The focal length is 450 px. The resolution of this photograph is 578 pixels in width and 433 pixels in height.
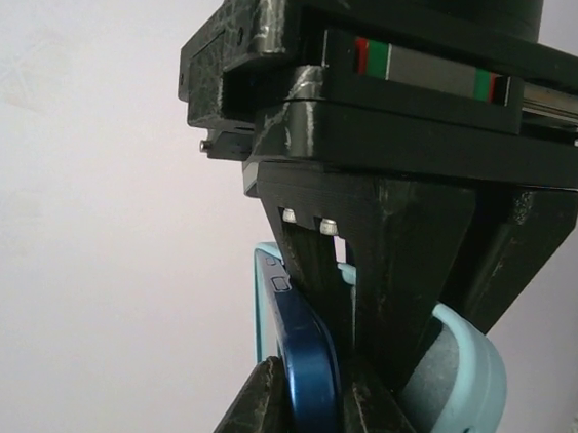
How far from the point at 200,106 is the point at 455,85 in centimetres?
5.2

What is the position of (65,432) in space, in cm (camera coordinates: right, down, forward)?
(-27.2, 26.3, 54.1)

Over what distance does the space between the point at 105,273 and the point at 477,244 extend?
500 millimetres

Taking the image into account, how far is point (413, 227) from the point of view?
0.077 metres

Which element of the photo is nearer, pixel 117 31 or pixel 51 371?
pixel 117 31

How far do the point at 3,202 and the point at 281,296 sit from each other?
546 millimetres

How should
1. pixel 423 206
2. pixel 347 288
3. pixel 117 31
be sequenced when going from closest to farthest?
1. pixel 423 206
2. pixel 347 288
3. pixel 117 31

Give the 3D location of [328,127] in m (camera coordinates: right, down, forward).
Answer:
(0.006, -0.013, 0.066)

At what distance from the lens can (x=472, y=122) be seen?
3.06 inches

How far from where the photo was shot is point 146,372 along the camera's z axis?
1.706 ft

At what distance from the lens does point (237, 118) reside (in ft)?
0.278

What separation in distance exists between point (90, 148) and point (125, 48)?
11.9 centimetres

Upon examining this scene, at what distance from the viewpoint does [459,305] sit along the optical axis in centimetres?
10.0

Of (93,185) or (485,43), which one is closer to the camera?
(485,43)

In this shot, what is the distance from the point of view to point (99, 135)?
51.5cm

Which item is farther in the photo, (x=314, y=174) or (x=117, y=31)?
(x=117, y=31)

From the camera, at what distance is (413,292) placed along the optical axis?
8.5 cm

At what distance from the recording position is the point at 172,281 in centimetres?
51.0

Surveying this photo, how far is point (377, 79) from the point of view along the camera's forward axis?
0.069 metres

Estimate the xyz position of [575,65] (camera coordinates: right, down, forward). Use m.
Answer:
(0.057, -0.030, 0.086)

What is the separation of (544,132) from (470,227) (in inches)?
1.12

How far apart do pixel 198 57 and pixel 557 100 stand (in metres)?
0.077

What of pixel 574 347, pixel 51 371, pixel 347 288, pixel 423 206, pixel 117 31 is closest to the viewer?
pixel 423 206
